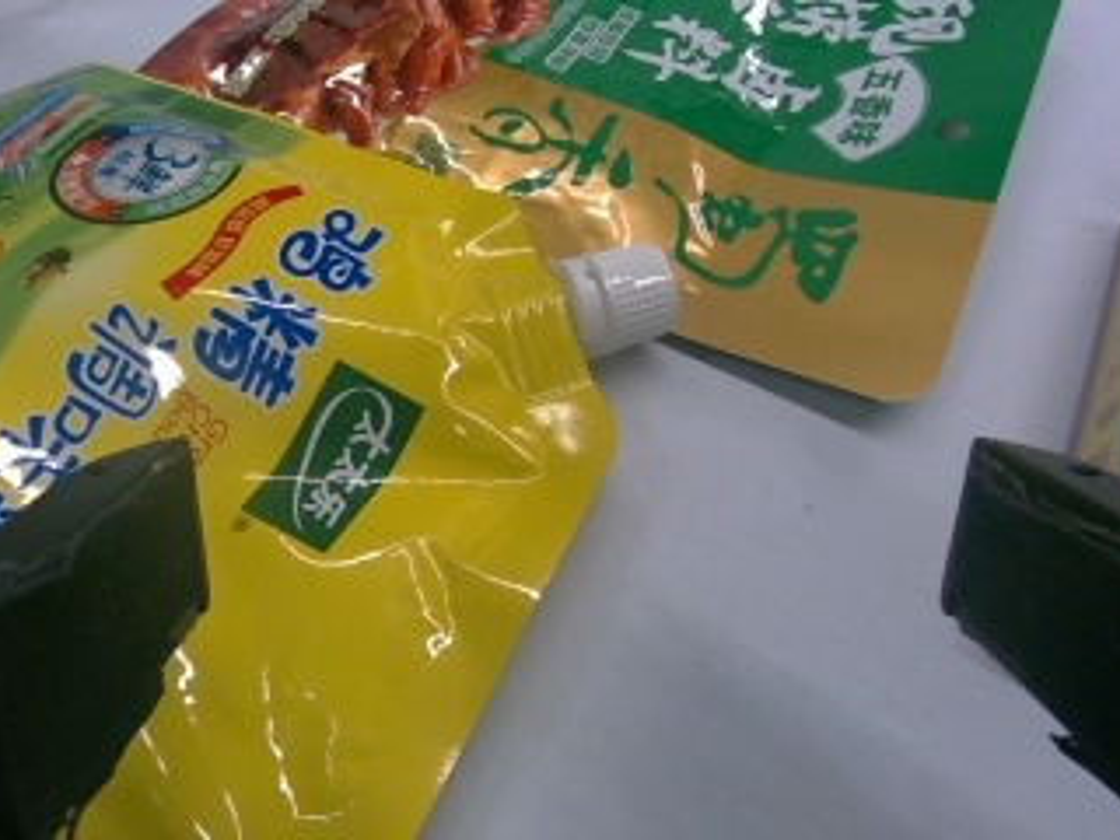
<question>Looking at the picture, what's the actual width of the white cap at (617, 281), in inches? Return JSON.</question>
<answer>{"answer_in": 0.9}</answer>
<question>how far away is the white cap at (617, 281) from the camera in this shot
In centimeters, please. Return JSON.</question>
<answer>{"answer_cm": 14.9}</answer>
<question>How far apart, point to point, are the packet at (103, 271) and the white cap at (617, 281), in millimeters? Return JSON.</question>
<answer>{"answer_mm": 102}</answer>
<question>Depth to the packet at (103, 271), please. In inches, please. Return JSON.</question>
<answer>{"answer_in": 5.9}</answer>
